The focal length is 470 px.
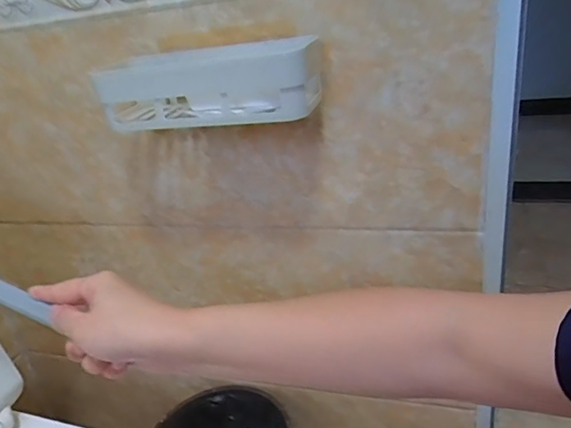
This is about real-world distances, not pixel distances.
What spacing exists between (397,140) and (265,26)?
0.196 meters

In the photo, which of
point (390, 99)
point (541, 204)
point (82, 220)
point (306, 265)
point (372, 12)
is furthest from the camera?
point (541, 204)

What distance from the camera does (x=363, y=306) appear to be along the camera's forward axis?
0.347 metres

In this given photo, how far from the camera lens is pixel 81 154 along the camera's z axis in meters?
0.667

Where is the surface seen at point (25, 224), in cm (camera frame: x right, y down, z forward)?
(-42.2, 1.7, 76.2)

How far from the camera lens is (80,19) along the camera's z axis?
551mm

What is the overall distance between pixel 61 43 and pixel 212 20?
206 millimetres

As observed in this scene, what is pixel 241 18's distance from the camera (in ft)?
1.664

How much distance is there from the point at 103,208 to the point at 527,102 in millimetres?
2447

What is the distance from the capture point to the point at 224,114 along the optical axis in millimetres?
476

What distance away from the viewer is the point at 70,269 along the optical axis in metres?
0.780

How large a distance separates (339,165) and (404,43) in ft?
0.527

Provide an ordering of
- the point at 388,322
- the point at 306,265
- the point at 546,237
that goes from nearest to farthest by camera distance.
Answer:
the point at 388,322 < the point at 306,265 < the point at 546,237

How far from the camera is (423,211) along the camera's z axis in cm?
58.1

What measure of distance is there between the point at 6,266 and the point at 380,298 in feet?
2.407

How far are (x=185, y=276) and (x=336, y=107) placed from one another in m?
0.364

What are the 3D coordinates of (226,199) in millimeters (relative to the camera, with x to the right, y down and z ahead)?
(-81, -20, 640)

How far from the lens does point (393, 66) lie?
0.502 metres

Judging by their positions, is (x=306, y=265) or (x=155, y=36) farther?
(x=306, y=265)

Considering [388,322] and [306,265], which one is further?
[306,265]

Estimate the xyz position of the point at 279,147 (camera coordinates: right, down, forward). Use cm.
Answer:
(-0.8, -8.3, 58.9)

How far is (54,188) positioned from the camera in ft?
2.335

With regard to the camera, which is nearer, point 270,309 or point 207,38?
point 270,309
